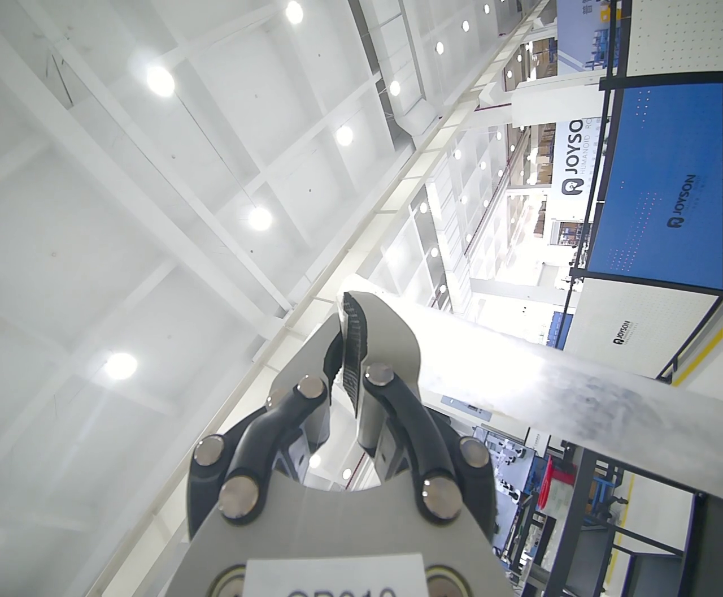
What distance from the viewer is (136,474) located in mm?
2970

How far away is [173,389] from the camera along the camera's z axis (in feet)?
9.86

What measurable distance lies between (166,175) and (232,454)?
318.4cm

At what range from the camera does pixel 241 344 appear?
3.30 m

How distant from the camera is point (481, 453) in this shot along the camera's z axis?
67 millimetres

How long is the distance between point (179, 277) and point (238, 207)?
3.172ft

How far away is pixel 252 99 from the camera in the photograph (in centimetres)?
286.5

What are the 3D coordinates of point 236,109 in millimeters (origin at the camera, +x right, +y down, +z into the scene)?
(-1200, -2033, 2802)

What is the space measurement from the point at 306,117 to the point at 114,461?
14.650 ft

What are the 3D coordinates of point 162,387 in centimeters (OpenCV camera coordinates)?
(-201.3, 94.1, 292.4)

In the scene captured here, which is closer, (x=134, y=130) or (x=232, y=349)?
(x=134, y=130)

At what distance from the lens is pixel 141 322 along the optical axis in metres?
2.67

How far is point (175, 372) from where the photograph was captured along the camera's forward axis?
2982 millimetres

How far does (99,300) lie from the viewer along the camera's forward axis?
97.13 inches

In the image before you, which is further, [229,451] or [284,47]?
[284,47]

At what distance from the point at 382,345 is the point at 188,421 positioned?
3847 millimetres

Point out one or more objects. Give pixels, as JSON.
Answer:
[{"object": "clear plastic wrapper", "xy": [592, 395]}]
